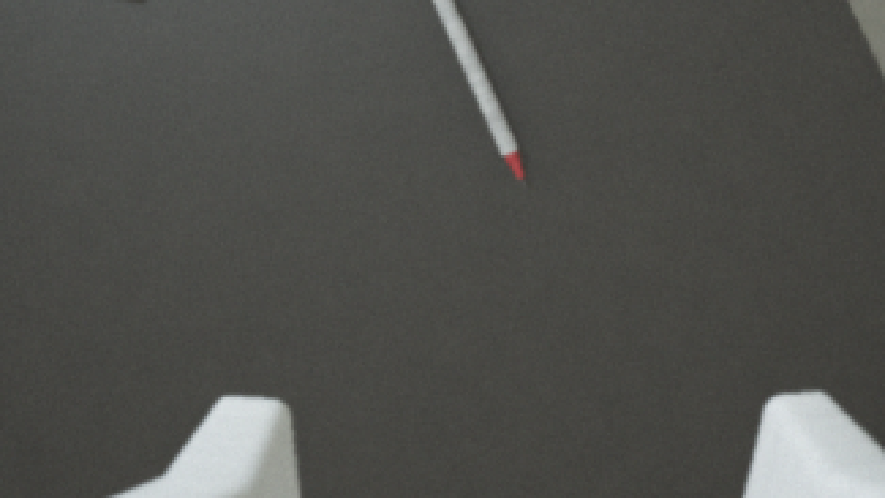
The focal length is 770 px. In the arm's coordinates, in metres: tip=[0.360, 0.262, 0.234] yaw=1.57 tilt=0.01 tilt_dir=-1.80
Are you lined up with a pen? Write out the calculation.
Pen: at (475, 69)
Where the gripper would land: (483, 109)
Gap right in the image ≈ -0.004 m
Gap up in the image ≈ 0.018 m
Image right, in the arm's axes = (cos(yaw), sin(yaw)) = (cos(1.57), sin(1.57)) = (0.001, 1.000)
Image up, in the arm's axes = (-sin(yaw), cos(yaw)) = (-1.000, 0.001)
Move = gap right · image right + gap up · image up = -0.004 · (0.001, 1.000) + 0.018 · (-1.000, 0.001) = (-0.018, -0.004) m
Goal = tip + move = (0.360, 0.262) + (-0.018, -0.004) = (0.342, 0.258) m
Distance to move = √((-0.018)² + (-0.004)²) = 0.018 m
Lined up (within 0.02 m)? 0.018 < 0.02, so yes
